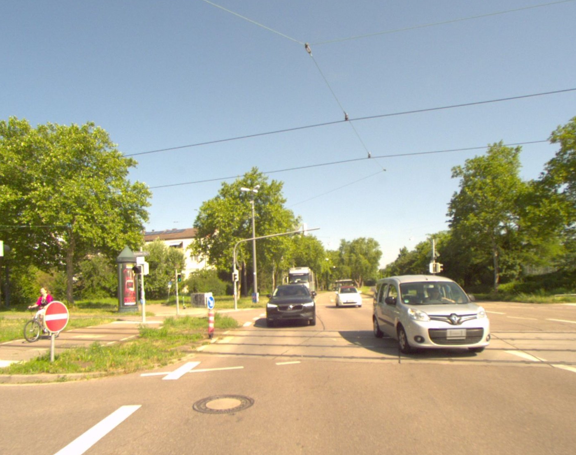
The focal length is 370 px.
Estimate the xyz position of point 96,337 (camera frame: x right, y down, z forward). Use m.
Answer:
(-7.01, 4.03, 13.07)

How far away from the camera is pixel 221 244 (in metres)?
38.3

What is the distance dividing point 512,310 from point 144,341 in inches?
701

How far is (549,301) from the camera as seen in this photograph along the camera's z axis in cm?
2492

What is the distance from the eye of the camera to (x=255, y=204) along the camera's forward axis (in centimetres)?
3893

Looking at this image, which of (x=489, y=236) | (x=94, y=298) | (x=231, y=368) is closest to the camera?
(x=231, y=368)

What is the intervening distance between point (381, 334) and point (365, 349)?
1.09 m

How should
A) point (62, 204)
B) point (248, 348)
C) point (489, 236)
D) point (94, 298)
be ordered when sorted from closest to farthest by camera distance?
point (248, 348) → point (62, 204) → point (489, 236) → point (94, 298)

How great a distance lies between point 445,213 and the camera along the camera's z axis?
36.1 meters

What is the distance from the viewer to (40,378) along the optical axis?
628cm

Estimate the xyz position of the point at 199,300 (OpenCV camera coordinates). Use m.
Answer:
(-8.66, 7.07, 35.40)

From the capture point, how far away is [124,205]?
3529 centimetres

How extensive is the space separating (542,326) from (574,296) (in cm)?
1638

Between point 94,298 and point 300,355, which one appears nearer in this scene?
point 300,355

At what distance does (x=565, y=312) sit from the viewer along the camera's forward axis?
17336 mm

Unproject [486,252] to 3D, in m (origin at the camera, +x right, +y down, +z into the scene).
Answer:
(23.66, 3.24, 45.30)

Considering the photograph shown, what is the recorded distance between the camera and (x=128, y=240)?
32.3 meters

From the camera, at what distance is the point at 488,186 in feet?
113

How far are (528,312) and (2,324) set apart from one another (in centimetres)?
2753

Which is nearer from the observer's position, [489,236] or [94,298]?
[489,236]

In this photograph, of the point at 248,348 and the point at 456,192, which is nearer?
the point at 248,348

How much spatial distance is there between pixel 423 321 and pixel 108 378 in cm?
665

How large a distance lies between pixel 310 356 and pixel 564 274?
1589 inches
